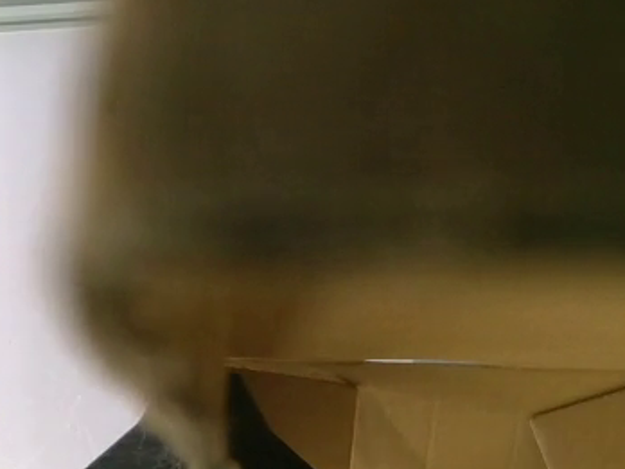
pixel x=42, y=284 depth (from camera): 25.2 inches
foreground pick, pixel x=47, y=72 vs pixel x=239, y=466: pixel x=239, y=466
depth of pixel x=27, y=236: 25.4 inches
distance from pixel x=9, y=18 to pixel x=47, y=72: 2.4 inches
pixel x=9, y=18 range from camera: 26.3 inches
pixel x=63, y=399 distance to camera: 24.7 inches
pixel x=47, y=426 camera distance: 24.4 inches
